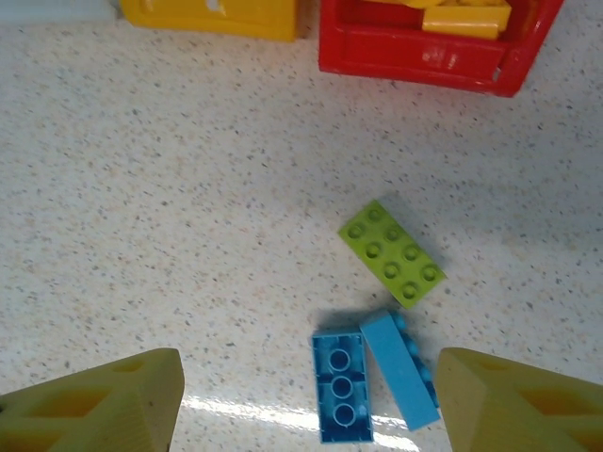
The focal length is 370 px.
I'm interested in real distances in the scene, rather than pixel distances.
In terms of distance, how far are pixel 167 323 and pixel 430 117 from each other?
23.0cm

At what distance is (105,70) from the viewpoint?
281mm

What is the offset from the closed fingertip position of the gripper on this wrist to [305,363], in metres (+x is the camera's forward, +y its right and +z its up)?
(0.151, 0.000, -0.054)

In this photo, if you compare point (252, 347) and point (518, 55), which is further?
point (252, 347)

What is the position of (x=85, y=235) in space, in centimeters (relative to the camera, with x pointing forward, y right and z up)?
(27.3, -16.2, -0.5)

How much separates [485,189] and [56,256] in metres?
0.310

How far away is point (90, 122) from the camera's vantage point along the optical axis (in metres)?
0.279

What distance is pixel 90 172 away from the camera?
0.276m

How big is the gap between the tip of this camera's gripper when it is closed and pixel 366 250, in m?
0.136

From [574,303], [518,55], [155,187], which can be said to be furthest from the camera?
[155,187]

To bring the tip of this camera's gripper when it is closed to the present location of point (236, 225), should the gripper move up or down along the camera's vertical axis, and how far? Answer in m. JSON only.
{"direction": "up", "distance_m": 0.038}

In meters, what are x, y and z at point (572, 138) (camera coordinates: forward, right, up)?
(0.234, 0.173, 0.058)

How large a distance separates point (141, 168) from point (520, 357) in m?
0.287

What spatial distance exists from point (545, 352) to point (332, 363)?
133mm

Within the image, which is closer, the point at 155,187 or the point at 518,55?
the point at 518,55

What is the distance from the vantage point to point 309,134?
25.6 centimetres

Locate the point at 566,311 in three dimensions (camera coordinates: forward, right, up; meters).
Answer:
(0.226, 0.164, -0.051)

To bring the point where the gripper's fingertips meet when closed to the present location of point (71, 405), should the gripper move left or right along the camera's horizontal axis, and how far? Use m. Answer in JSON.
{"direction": "left", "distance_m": 0.046}

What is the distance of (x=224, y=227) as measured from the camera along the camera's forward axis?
0.259 metres

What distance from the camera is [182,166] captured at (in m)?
0.267

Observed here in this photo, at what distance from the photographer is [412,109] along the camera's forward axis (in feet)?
0.816

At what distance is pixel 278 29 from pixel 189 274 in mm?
173

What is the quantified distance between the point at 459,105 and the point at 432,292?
0.125 metres

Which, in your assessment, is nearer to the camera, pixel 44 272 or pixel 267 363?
pixel 267 363

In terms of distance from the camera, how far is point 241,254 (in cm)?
25.6

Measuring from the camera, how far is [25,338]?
0.893ft

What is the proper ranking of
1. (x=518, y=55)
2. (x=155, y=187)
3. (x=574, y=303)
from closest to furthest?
(x=518, y=55) < (x=574, y=303) < (x=155, y=187)
